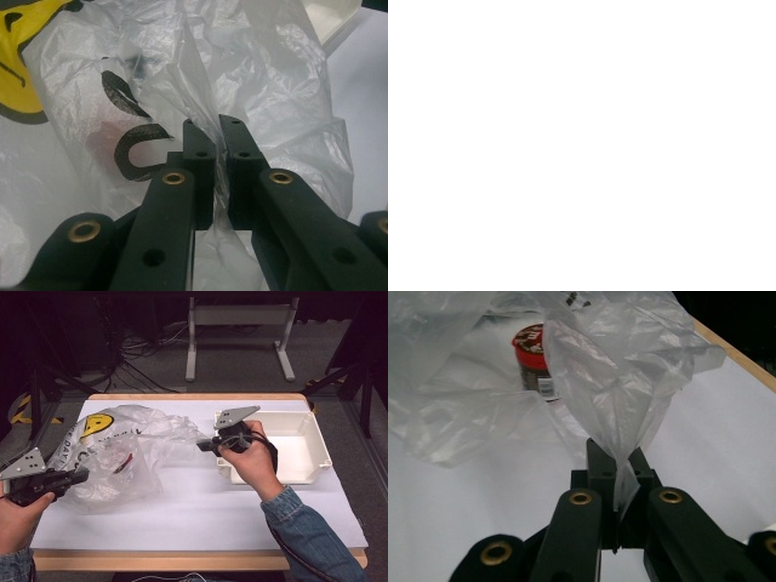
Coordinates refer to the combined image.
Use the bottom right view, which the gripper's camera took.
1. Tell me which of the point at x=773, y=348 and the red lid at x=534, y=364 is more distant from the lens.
the point at x=773, y=348
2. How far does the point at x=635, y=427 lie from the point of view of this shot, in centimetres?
approximately 9.4 cm
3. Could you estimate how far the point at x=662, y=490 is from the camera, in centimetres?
approximately 7.4 cm
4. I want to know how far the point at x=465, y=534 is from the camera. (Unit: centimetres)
approximately 24.2 cm
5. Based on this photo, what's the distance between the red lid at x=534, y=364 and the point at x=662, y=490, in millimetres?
approximately 248 mm
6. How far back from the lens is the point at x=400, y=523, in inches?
approximately 9.7 in
